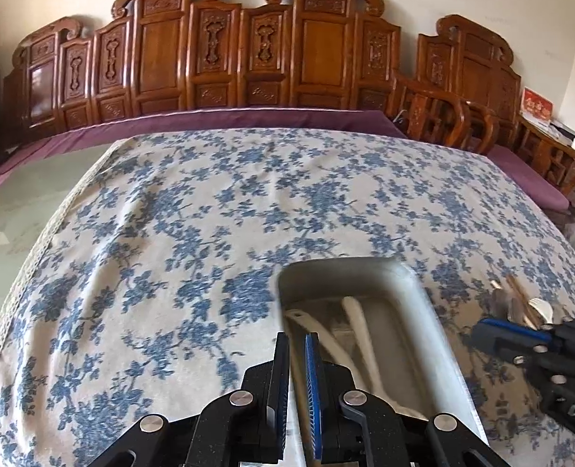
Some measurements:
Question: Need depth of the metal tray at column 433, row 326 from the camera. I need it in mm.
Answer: 197

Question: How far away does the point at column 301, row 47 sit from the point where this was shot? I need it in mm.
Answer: 1063

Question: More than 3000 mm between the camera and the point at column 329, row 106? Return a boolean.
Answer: False

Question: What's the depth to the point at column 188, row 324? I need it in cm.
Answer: 24.3

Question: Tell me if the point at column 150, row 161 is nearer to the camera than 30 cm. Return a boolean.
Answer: False

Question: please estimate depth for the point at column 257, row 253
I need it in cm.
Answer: 31.9

